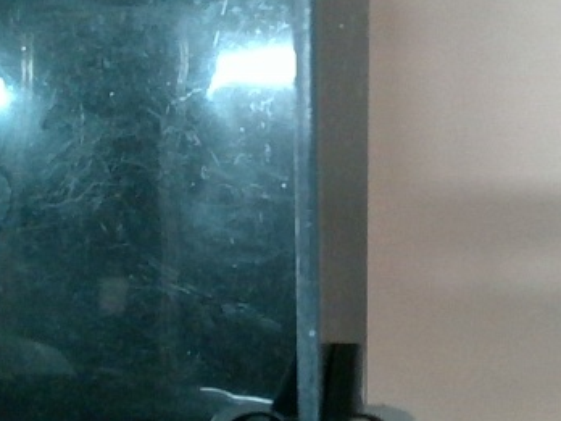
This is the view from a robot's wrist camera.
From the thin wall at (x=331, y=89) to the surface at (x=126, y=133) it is fourteen centimetres.
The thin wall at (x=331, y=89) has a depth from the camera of thirteen centimetres.
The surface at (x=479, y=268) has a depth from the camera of thirty-four centimetres.
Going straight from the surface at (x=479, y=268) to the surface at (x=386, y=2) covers sixteen centimetres.
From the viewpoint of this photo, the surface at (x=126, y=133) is twenty-five centimetres away.
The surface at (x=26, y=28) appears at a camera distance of twenty-five centimetres.
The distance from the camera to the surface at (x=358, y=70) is eighteen centimetres.
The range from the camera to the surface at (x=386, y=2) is thirty-three centimetres.
